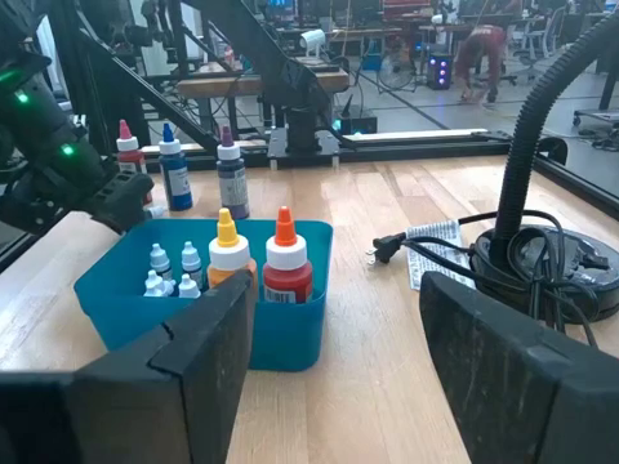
**Does point (346, 389) or point (62, 130) sit farther from the camera? Tell me briefly.**
Looks like point (62, 130).

**Tell me how far it is between point (275, 374) and point (442, 409). Tell me briefly.**
Around 0.12m.

**Give the depth of point (442, 409) relative to the camera. Answer in a sentence.**
The camera is 0.27m from point (442, 409).

**Say the depth of point (275, 374). Tell me briefly.**
About 0.30m.

